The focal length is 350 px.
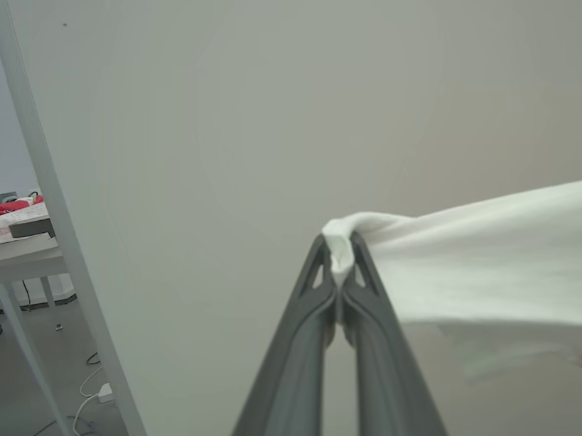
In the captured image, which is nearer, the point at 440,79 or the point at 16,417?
the point at 440,79

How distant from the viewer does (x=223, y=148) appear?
39.1 cm

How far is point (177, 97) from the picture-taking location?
14.82 inches

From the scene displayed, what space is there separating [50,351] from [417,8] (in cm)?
219.7

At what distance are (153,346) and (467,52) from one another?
1.683 feet

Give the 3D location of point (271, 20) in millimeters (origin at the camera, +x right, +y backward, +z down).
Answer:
(-19, -350, -199)

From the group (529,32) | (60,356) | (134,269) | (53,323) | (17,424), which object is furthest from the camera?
(53,323)

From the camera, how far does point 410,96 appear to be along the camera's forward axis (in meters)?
0.359

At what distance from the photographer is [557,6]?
1.062ft

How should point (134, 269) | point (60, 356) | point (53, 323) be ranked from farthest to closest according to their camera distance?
point (53, 323) → point (60, 356) → point (134, 269)

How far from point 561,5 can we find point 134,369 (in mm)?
664

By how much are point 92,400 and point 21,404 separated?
0.319 metres

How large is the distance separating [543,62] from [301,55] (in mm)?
256

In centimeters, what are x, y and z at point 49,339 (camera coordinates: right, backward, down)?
(-132.1, -197.9, 66.5)

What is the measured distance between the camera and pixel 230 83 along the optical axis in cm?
36.8

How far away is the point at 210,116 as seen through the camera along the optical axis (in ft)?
1.243

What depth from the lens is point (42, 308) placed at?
247.5cm

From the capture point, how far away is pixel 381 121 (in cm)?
36.8

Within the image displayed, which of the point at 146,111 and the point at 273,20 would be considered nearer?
the point at 273,20

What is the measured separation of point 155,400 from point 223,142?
0.374m

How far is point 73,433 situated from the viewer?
1.176 metres

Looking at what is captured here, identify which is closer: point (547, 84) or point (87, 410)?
point (547, 84)

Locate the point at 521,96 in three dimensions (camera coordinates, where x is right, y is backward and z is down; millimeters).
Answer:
(248, -349, -132)
